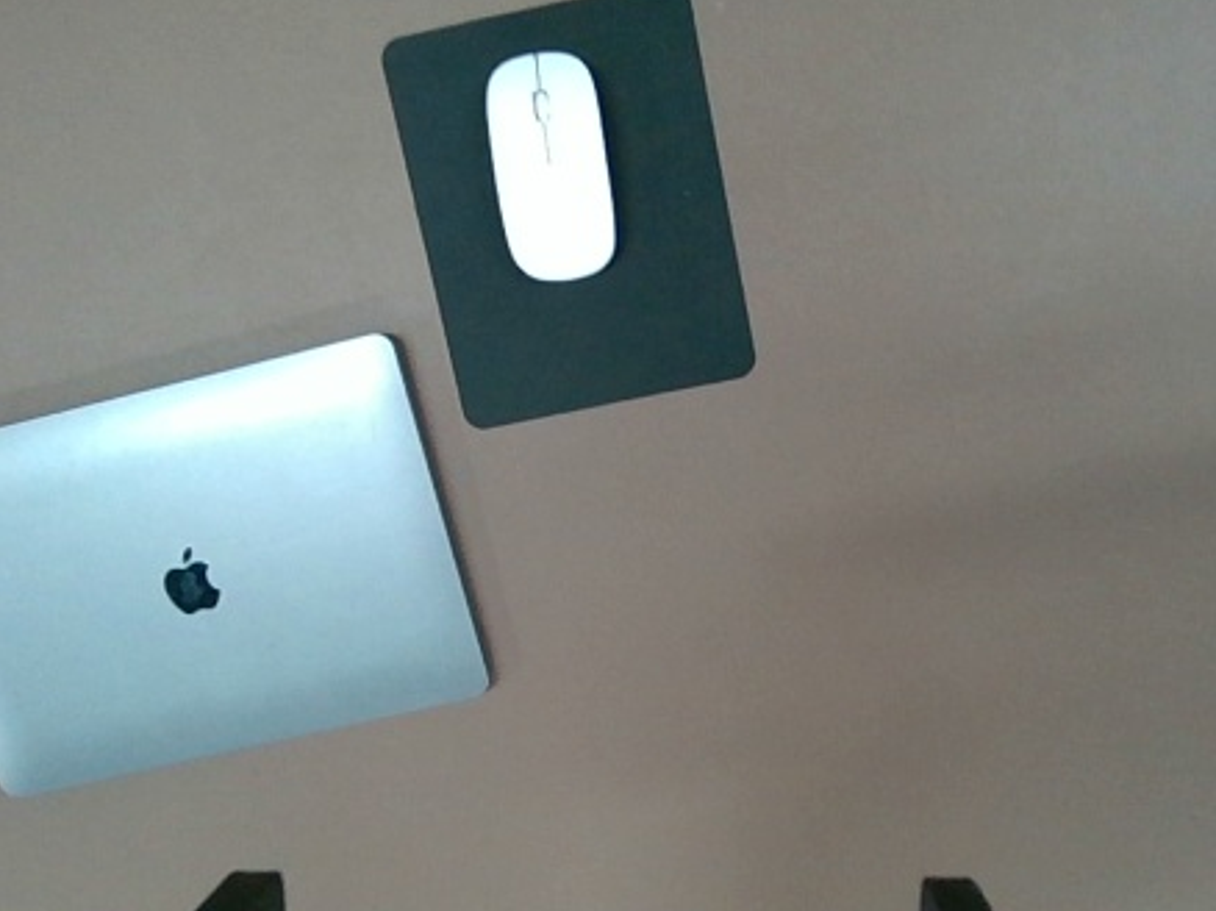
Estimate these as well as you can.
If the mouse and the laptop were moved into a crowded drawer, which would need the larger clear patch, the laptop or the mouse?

The laptop

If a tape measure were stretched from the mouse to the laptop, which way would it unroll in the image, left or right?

Left

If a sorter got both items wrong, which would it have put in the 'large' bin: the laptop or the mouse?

The mouse

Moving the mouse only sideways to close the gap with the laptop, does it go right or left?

Left

